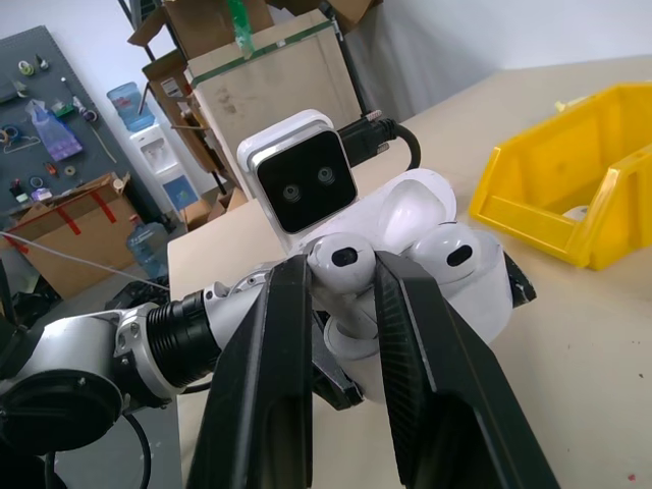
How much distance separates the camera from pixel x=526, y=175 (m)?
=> ~0.354 meters
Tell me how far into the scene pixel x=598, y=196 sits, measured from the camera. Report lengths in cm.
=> ~25.3 centimeters
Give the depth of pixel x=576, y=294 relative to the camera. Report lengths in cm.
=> ~27.2 centimeters
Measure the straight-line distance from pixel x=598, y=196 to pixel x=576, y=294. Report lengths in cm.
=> ~6.8 centimeters
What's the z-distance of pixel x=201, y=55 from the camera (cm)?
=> ~108.4 centimeters
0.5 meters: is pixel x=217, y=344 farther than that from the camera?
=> No
